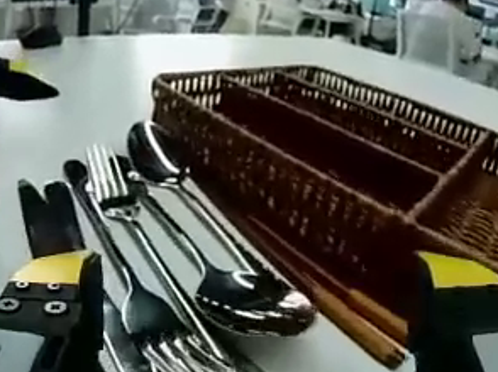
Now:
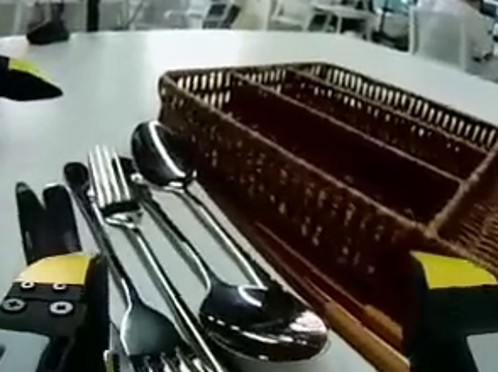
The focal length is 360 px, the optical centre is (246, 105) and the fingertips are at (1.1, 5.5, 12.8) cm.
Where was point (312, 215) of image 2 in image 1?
[299, 208]
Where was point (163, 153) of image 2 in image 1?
[158, 151]
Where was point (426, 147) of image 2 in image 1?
[408, 144]
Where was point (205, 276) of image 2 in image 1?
[200, 263]
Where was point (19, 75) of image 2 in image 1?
[18, 76]
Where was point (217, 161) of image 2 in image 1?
[209, 158]
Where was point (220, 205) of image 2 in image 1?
[213, 200]
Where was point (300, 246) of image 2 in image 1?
[289, 236]
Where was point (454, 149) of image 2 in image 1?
[438, 147]
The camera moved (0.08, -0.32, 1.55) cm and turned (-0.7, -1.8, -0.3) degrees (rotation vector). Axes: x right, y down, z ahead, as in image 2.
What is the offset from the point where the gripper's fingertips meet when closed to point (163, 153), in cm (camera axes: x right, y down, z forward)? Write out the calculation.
Match in image 1: (158, 151)
Lens distortion: small
Corrected for the turn = (158, 151) rotated by (0.7, 1.8, 0.3) degrees = (170, 146)
Parallax in x = 170 − 163 = 7 px, too small to triangulate
Estimated depth ≈ 25.1 cm
Right of the camera = (x − centre x) × depth / focal length = (163 − 246) × 25.1 / 360 = -5.8 cm
Down from the camera = (y − centre y) × depth / focal length = (153 − 105) × 25.1 / 360 = 3.3 cm
From the fingertips = (right, down, depth) − fingertips = (-5.8, 3.3, 25.1) − (1.1, 5.5, 12.8) = (-6.9, -2.2, 12.3) cm
If I closed now, would that point be between the fingertips? no
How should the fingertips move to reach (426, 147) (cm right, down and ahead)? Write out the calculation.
Match in image 1: (408, 144)
Lens distortion: too large to triangulate
Estimated depth ≈ 30.1 cm
Right of the camera ≈ 16.6 cm
Down from the camera ≈ 4.0 cm
From the fingertips = (right, down, depth) − fingertips = (16.6, 4.0, 30.1) − (1.1, 5.5, 12.8) = (15.5, -1.5, 17.3) cm
If I closed now, would that point be between the fingertips? no
